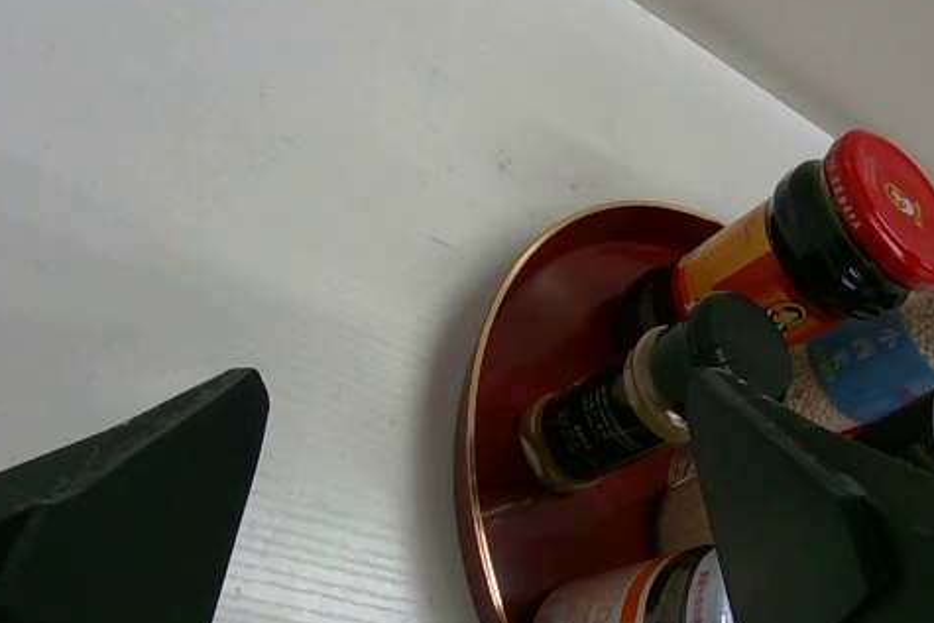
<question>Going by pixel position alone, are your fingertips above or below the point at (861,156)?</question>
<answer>below</answer>
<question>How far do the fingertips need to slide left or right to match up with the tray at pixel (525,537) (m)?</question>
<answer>right by 0.016 meters</answer>
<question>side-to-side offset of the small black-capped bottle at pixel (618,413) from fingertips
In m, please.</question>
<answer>right by 0.047 meters</answer>
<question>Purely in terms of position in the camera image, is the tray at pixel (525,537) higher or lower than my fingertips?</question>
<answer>lower</answer>
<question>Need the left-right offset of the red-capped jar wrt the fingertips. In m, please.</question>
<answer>right by 0.129 meters</answer>
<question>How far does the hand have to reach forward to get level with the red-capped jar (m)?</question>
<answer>0.105 meters</answer>
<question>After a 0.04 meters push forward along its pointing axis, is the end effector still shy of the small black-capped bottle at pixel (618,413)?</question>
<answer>yes</answer>
